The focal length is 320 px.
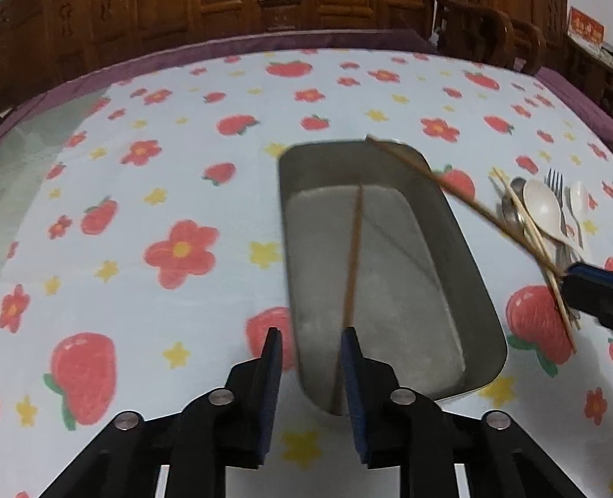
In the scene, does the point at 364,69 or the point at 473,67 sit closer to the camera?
the point at 364,69

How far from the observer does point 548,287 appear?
230 mm

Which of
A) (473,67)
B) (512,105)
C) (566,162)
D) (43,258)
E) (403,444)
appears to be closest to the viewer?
(403,444)

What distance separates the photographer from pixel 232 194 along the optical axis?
29.8cm

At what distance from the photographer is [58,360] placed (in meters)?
0.195

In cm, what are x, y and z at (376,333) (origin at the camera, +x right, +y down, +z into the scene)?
(4.9, 5.9, 21.3)

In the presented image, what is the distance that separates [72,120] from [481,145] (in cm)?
69.9

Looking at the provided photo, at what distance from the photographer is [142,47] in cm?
95.9

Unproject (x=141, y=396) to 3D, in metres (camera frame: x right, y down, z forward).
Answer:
(-0.119, 0.105, 0.186)

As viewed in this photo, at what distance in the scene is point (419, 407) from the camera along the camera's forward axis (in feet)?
0.231

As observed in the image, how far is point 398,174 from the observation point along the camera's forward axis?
0.279 m

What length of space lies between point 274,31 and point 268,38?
118 millimetres

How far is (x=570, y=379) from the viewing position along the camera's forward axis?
17.7 cm

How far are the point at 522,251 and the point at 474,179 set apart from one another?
0.101 metres

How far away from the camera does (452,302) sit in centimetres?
21.9

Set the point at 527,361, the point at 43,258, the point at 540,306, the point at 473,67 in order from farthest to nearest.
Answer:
1. the point at 473,67
2. the point at 43,258
3. the point at 540,306
4. the point at 527,361

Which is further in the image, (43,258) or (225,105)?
(225,105)

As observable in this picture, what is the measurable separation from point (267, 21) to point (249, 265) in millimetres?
1137

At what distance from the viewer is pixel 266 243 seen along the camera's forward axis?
26.2 centimetres

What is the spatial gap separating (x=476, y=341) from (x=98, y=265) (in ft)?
1.060

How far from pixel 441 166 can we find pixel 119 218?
35.2 cm

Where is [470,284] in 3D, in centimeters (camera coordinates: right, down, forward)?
(11.1, 2.3, 19.2)

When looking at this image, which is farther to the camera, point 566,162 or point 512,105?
point 512,105
